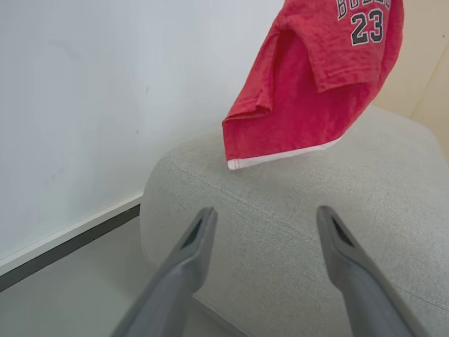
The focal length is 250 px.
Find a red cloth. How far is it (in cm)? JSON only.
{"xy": [327, 57], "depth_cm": 26.9}
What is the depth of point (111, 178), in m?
0.592
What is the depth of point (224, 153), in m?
0.414
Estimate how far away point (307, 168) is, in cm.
41.3
